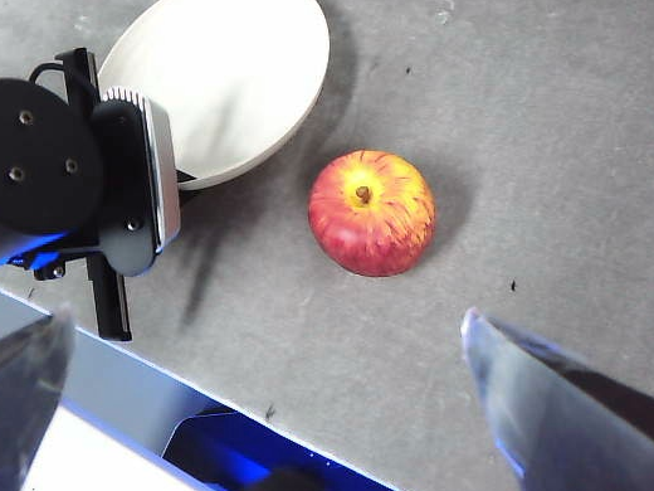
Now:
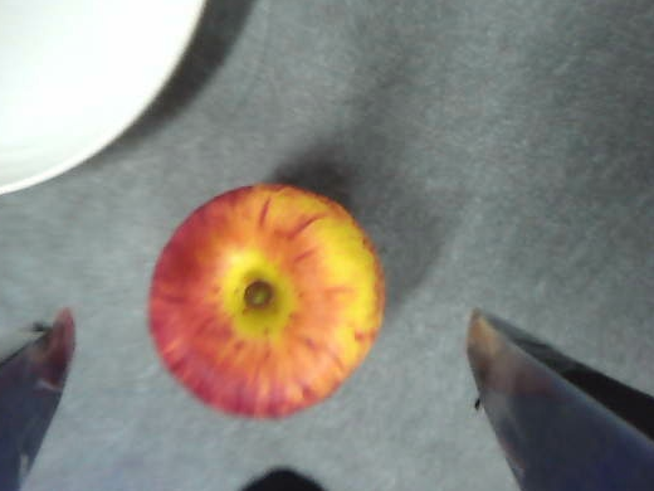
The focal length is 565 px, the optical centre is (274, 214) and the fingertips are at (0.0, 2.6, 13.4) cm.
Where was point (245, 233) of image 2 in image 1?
[354, 164]
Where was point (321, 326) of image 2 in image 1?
[395, 194]
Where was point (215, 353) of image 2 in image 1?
[344, 217]
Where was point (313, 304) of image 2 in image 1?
[390, 186]
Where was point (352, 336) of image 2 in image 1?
[412, 198]
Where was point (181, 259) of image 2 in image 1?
[323, 180]
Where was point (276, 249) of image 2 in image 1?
[369, 168]
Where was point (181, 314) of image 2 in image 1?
[325, 203]
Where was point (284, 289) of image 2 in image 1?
[376, 186]
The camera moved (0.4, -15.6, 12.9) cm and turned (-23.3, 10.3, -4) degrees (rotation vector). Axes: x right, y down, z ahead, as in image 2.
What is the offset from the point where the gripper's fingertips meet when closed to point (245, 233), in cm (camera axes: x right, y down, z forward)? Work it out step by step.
Same point in image 1: (354, 164)
Lens distortion: small
Corrected for the turn = (354, 164) rotated by (23.3, -10.3, 4) degrees = (267, -86)
Parallax in y = -86 - 233 = -319 px
Pixels from centre = -86 - 214 = -300 px
Depth = (focal length * move down - pixels from centre * move ahead) / parallax = (565 * (-15.6) - (-300) * 12.9) / (-319) = (-8814 - (-3870)) / (-319) = -4944 / (-319) = 15.5 cm
Right of the camera = (x - centre x) * depth / focal length = (245 - 274) * 15.5 / 565 = -0.8 cm
Down from the camera = (y - centre y) * depth / focal length = (233 - 214) * 15.5 / 565 = 0.5 cm
From the fingertips = (right, down, depth) - fingertips = (-0.8, 0.5, 15.5) - (0.0, 2.6, 13.4) = (-0.8, -2.1, 2.1) cm
Between the fingers? no
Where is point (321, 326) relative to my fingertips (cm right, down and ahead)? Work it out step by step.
Same point in image 1: (395, 194)
Lens distortion: small
Corrected for the turn = (395, 194) rotated by (23.3, -10.3, 4) degrees = (307, -44)
Parallax in y = -44 - 326 = -370 px
Pixels from centre = -44 - 214 = -258 px
Depth = (focal length * move down - pixels from centre * move ahead) / parallax = (565 * (-15.6) - (-258) * 12.9) / (-370) = (-8814 - (-3328.2)) / (-370) = -5485.8 / (-370) = 14.8 cm
Right of the camera = (x - centre x) * depth / focal length = (321 - 274) * 14.8 / 565 = 1.2 cm
Down from the camera = (y - centre y) * depth / focal length = (326 - 214) * 14.8 / 565 = 2.9 cm
From the fingertips = (right, down, depth) - fingertips = (1.2, 2.9, 14.8) - (0.0, 2.6, 13.4) = (1.2, 0.3, 1.4) cm
Between the fingers? maybe
